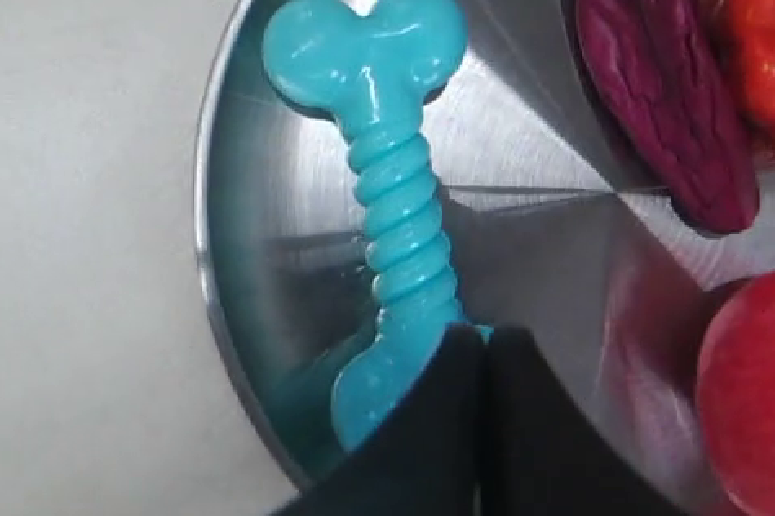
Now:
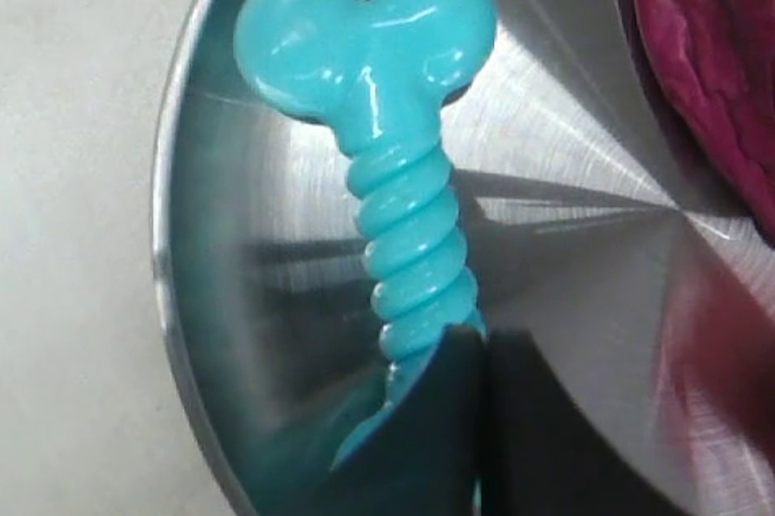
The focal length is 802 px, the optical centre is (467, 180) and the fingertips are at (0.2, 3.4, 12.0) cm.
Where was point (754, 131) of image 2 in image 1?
[669, 126]
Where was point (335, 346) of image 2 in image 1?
[336, 302]
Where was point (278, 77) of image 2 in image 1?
[295, 76]
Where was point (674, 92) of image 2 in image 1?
[608, 96]
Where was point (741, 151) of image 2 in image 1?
[660, 143]
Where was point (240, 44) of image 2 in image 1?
[267, 50]
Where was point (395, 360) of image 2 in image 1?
[384, 302]
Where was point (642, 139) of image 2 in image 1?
[583, 135]
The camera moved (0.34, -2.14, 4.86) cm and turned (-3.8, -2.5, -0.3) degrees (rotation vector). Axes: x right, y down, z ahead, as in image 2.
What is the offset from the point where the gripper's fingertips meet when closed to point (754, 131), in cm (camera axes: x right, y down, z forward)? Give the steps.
In image 1: (669, 126)
Lens distortion: small
With the camera's turn undone = (669, 126) rotated by (3.8, 2.5, 0.3) degrees = (709, 72)
Shift in y = 72 - 131 = -59 px
Pixels from centre = 72 - 180 = -108 px
Depth = (focal length * move down - pixels from centre * move ahead) / shift = (802 * (-2.14) - (-108) * 4.86) / (-59) = (-1716.28 - (-524.88)) / (-59) = -1191.4 / (-59) = 20.2 cm
Right of the camera = (x - centre x) * depth / focal length = (754 - 467) * 20.2 / 802 = 7.2 cm
Down from the camera = (y - centre y) * depth / focal length = (131 - 180) * 20.2 / 802 = -1.2 cm
From the fingertips = (right, down, depth) - fingertips = (7.2, -1.2, 20.2) - (0.2, 3.4, 12.0) = (7.0, -4.6, 8.2) cm
Would the fingertips close on that exact spot? no
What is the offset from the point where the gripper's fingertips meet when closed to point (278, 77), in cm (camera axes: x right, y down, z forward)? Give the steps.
In image 1: (295, 76)
Lens distortion: small
With the camera's turn undone = (295, 76) rotated by (3.8, 2.5, 0.3) degrees = (330, 22)
Shift in y = 22 - 77 = -55 px
Pixels from centre = 22 - 180 = -158 px
Depth = (focal length * move down - pixels from centre * move ahead) / shift = (802 * (-2.14) - (-158) * 4.86) / (-55) = (-1716.28 - (-767.88)) / (-55) = -948.4 / (-55) = 17.2 cm
Right of the camera = (x - centre x) * depth / focal length = (278 - 467) * 17.2 / 802 = -4.1 cm
Down from the camera = (y - centre y) * depth / focal length = (77 - 180) * 17.2 / 802 = -2.2 cm
From the fingertips = (right, down, depth) - fingertips = (-4.1, -2.2, 17.2) - (0.2, 3.4, 12.0) = (-4.3, -5.6, 5.2) cm
Would the fingertips close on that exact spot? no
